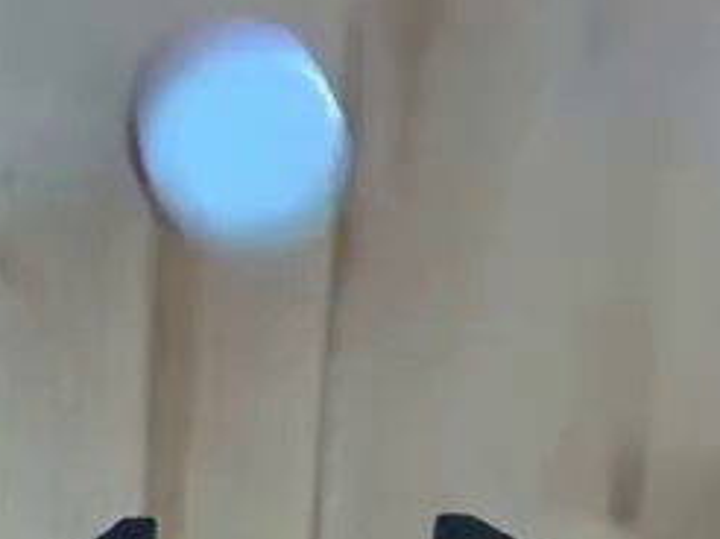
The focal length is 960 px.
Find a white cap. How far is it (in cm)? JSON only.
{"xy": [238, 133], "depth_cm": 12.7}
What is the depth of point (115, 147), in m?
0.223
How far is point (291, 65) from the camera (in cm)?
12.7
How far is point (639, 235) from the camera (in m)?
0.232
